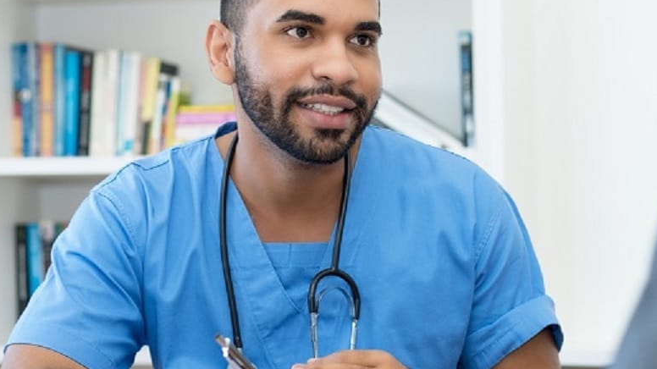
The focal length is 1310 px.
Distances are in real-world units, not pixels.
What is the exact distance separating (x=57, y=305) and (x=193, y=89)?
128 cm

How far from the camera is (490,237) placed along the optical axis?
179cm

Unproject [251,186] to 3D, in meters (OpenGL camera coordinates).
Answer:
(-0.11, 0.00, -1.83)

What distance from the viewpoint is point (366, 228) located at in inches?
70.3

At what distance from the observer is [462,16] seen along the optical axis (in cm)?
280

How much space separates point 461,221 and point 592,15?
3.54 feet

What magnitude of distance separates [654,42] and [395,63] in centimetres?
54

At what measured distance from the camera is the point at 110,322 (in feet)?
5.56

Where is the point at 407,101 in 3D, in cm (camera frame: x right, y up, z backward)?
(17, 18, -280)

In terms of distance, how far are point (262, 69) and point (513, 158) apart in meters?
0.85

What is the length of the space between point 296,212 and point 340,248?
9cm

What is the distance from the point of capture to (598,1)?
8.95 feet

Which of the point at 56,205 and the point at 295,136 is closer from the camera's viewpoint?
the point at 295,136

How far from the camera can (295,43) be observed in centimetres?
183

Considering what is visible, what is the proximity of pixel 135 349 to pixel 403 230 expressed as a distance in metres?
0.40

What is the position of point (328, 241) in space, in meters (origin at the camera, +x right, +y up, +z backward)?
(0.00, -0.08, -1.77)

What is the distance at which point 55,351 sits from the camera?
164 centimetres

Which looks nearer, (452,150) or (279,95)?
(279,95)

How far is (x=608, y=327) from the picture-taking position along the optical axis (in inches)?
107

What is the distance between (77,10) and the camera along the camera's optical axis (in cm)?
299

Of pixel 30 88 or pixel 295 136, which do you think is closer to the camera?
pixel 295 136
